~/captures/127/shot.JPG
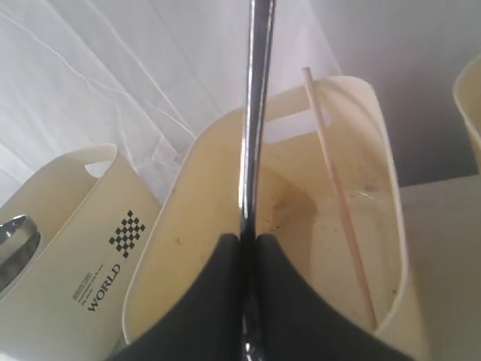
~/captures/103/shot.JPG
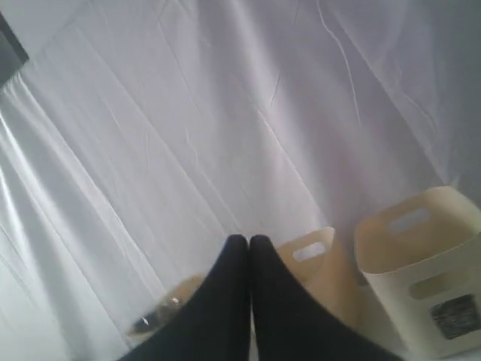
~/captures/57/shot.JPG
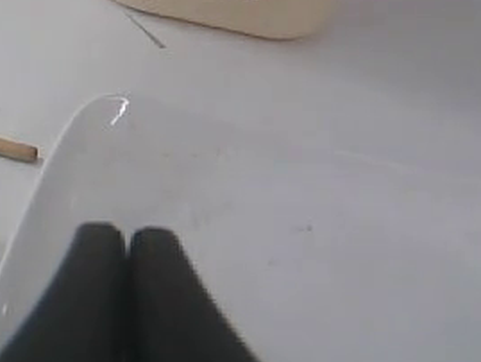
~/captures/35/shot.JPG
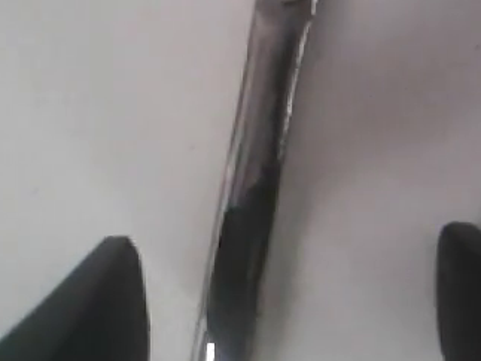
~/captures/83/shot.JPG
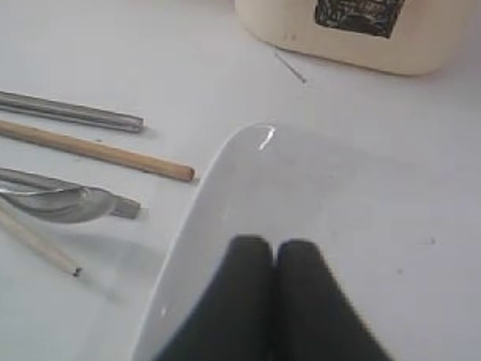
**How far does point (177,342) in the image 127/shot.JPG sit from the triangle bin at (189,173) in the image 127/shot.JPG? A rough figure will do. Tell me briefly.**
They're about 27 centimetres apart.

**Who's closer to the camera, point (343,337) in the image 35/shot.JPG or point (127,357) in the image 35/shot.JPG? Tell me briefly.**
Should be point (127,357) in the image 35/shot.JPG.

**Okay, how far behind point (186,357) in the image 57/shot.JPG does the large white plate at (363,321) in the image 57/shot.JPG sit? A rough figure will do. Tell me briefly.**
The gap is 29 centimetres.

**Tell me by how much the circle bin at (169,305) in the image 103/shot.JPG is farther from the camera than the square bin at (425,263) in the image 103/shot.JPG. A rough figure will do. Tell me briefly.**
38 centimetres more distance.

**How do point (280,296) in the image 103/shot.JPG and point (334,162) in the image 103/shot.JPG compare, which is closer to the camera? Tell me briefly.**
Point (280,296) in the image 103/shot.JPG is closer to the camera.

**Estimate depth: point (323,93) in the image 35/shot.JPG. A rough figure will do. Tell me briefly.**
The camera is 14 centimetres from point (323,93) in the image 35/shot.JPG.

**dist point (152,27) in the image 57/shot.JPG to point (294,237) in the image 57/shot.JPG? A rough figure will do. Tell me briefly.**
Best guess: 17 centimetres.

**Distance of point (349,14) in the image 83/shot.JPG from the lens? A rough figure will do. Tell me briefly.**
It's about 49 centimetres away.

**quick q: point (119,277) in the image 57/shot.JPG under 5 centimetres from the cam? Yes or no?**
No

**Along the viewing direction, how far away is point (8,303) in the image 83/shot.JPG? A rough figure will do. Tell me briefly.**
Estimated at 33 centimetres.

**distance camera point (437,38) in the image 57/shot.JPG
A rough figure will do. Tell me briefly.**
Its depth is about 58 centimetres.

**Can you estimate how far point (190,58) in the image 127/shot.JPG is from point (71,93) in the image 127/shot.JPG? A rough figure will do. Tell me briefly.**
My estimate is 20 centimetres.

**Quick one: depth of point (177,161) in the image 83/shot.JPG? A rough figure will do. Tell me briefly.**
The depth is 42 centimetres.

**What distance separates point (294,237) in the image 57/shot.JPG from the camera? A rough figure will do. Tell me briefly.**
About 40 centimetres.

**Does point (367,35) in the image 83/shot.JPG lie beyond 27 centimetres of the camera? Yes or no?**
Yes

